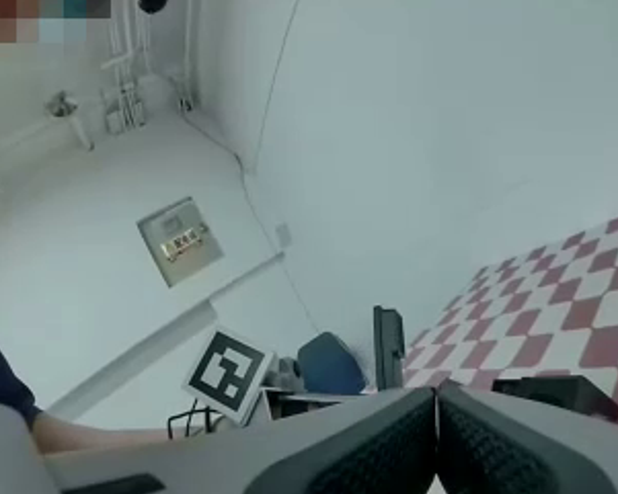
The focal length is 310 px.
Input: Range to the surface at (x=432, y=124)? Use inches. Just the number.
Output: 35.4
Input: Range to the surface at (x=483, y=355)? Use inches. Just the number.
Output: 20.2
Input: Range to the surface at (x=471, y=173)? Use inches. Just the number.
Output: 33.7
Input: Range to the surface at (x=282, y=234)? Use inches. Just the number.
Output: 98.0
